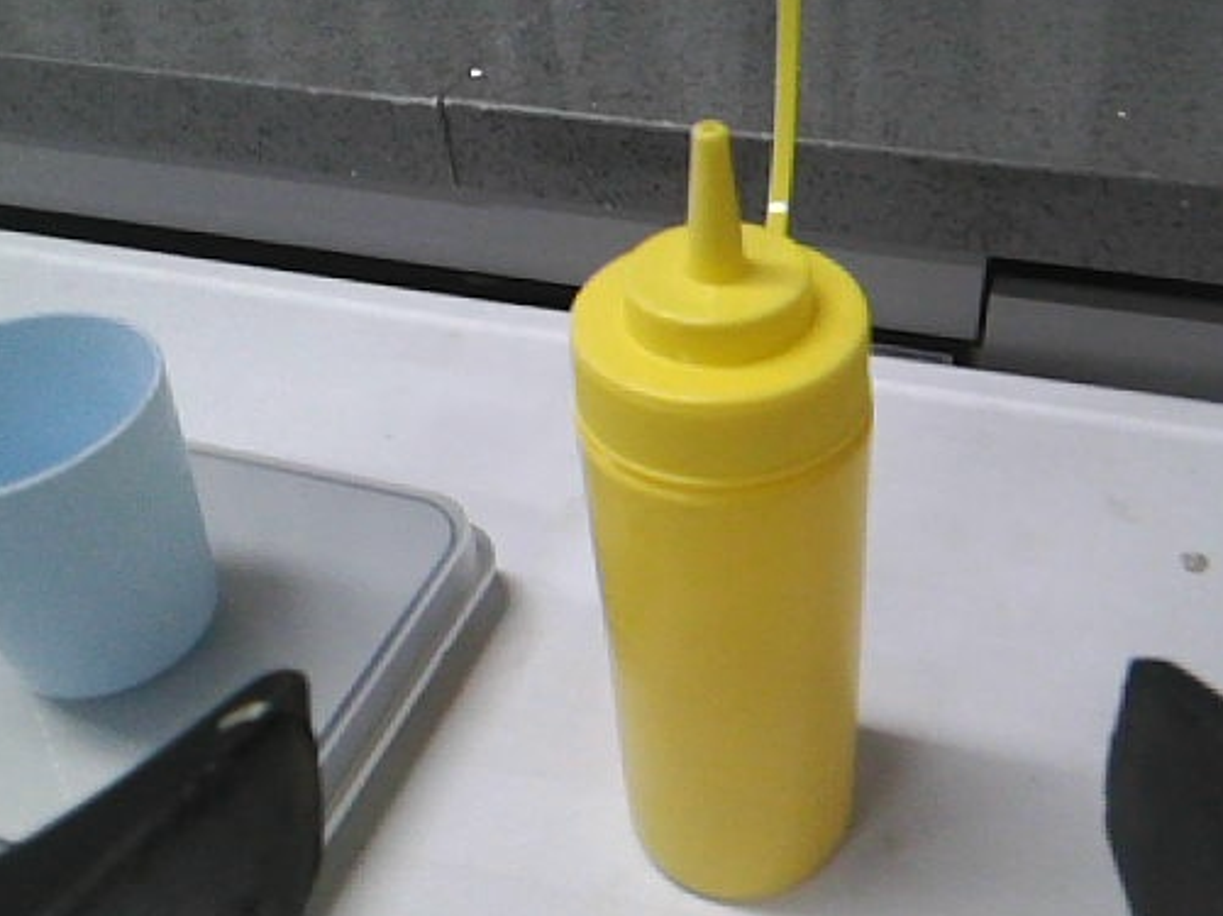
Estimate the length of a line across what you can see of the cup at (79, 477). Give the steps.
Physical size ≈ 10.1 cm
Edges: (79, 316), (79, 697)
Apparent size = 697 - 316 = 381 px
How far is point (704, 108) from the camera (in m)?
0.47
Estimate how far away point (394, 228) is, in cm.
55.2
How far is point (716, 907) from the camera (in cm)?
31.5
